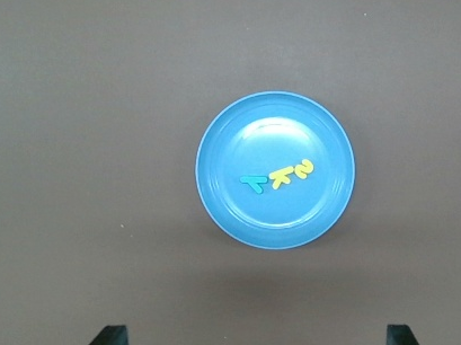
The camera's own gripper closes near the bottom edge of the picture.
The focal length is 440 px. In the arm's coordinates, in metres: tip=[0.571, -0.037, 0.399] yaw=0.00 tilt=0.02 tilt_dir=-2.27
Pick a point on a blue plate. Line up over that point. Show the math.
Blue plate: at (274, 165)
Spot straight below the gripper: (283, 185)
Error right in the picture: about -0.010 m
Error up in the picture: about 0.026 m
Picture right, in the arm's axes = (cos(yaw), sin(yaw)) = (cos(0.00), sin(0.00)) = (1.000, 0.000)
Picture up, in the arm's axes = (-sin(yaw), cos(yaw)) = (0.000, 1.000)
Move = error right * picture right + error up * picture up = -0.010 * (1.000, 0.000) + 0.026 * (0.000, 1.000) = (-0.010, 0.026) m
New position = tip + move = (0.571, -0.037) + (-0.010, 0.026) = (0.561, -0.011) m
Length of the move = sqrt((-0.010)^2 + 0.026^2) = 0.028 m
Lined up before moving (within 0.02 m)? 0.028 >= 0.02, so no
